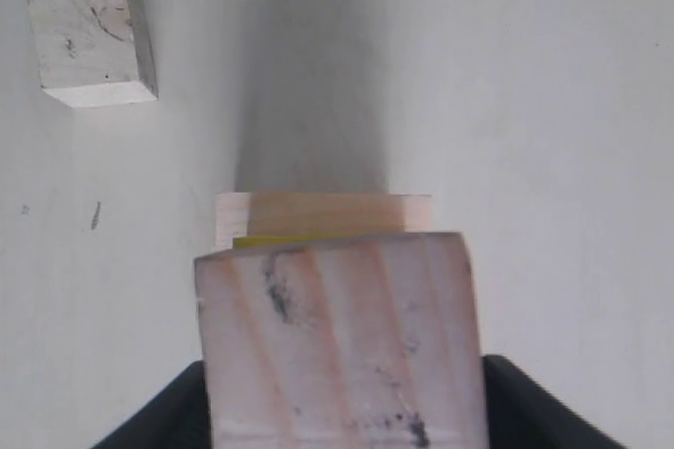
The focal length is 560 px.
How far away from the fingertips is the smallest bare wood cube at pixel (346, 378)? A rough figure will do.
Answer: 19 mm
